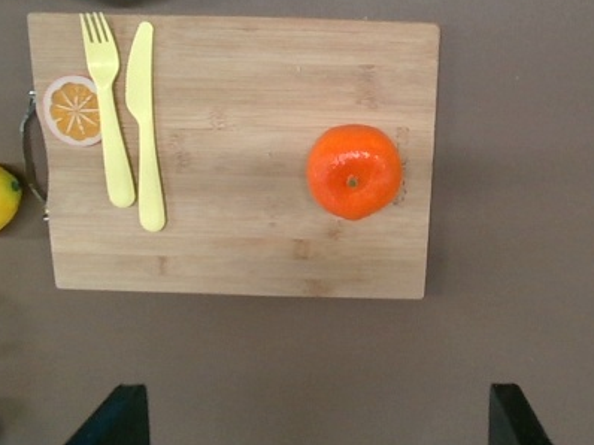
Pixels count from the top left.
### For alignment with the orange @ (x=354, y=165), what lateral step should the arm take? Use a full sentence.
Centering the tool tip on the orange @ (x=354, y=165) calls for a sideways translation of 8 millimeters to the right.

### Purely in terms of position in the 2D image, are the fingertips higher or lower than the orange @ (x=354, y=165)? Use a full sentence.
The fingertips are lower in the 2D image.

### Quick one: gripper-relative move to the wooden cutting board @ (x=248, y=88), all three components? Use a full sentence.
Your fingertips get to the wooden cutting board if you move the hand 78 millimeters to the left, 107 millimeters up and 316 millimeters forward.

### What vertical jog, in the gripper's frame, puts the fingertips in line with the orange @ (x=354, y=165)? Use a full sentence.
According to the wrist camera, the orange @ (x=354, y=165) sits relative to the claw's center line at 49 millimeters up.

